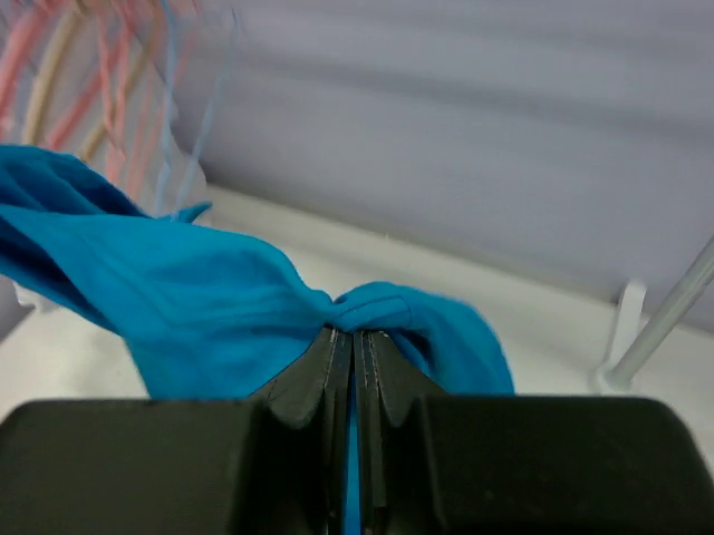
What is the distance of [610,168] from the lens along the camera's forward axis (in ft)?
1.910

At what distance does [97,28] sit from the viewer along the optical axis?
24.61 inches

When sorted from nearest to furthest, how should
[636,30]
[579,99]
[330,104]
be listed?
1. [636,30]
2. [579,99]
3. [330,104]

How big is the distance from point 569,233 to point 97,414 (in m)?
0.747

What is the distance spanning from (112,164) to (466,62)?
0.558m

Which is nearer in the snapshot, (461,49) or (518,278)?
(461,49)

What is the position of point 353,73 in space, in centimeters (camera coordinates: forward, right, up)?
(64.1, 0.0, 28.2)

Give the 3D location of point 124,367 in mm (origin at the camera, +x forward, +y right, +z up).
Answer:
(685, -359, -160)

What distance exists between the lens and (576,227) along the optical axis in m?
0.672

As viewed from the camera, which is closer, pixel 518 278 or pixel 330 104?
pixel 330 104

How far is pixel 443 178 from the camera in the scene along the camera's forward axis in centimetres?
71.2

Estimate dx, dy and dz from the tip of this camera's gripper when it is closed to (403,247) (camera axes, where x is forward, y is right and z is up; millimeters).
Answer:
(657, 92, 53)

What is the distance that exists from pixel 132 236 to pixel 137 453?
7.26 inches

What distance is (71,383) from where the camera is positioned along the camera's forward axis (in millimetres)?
672

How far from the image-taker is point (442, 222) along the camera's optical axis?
30.78 inches

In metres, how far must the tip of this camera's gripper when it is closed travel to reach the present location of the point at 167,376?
0.073

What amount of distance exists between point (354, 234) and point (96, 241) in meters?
0.650

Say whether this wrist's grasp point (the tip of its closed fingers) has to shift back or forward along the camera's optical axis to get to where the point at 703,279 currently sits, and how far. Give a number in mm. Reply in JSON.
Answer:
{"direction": "forward", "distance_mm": 270}

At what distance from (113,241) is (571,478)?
0.204 meters

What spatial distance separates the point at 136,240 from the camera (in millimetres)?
192

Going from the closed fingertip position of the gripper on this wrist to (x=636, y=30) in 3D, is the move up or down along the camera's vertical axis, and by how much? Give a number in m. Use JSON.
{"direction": "up", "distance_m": 0.271}

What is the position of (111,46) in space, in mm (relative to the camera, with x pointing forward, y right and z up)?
(656, -366, 332)

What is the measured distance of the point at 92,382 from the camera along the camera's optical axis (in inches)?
26.43

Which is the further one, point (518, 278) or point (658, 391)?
point (518, 278)

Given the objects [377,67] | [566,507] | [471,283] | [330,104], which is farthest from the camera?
[471,283]

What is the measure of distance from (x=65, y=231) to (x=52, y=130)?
499 mm

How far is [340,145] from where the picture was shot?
2.464 feet
